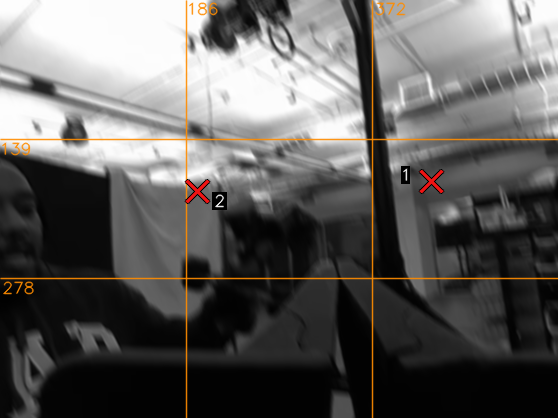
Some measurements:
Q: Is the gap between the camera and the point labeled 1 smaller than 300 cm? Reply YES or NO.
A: NO
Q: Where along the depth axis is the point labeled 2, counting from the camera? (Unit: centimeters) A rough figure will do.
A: 311
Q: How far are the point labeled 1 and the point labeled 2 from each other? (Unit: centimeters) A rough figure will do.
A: 335
